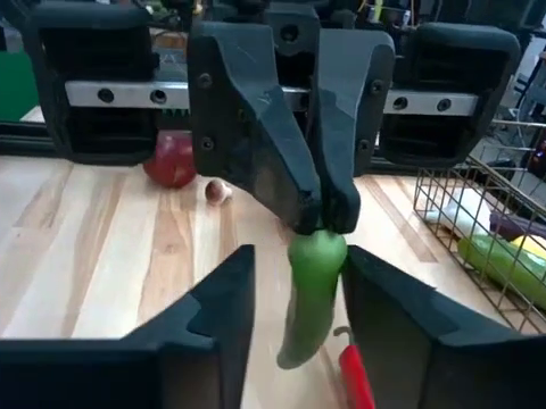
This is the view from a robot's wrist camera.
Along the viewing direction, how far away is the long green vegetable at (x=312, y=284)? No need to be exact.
4 inches.

